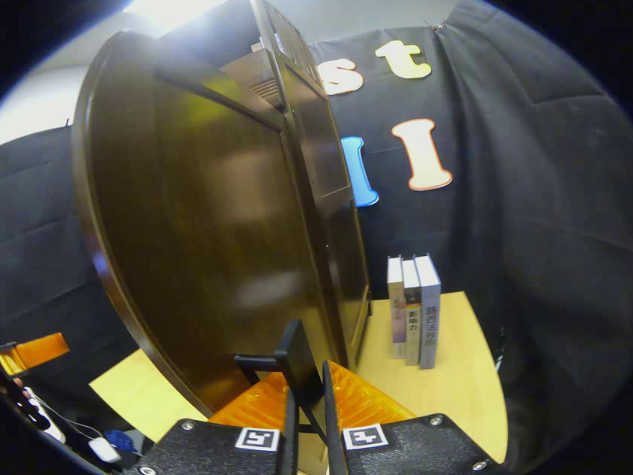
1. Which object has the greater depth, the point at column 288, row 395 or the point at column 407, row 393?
the point at column 407, row 393
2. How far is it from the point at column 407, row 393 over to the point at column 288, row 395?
0.451 m
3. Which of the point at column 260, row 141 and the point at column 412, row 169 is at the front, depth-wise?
the point at column 260, row 141
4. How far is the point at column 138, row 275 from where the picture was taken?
0.070 m
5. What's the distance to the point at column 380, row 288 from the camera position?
0.953 m
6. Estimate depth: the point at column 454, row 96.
0.651 m
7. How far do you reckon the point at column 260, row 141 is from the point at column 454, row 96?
0.889 m
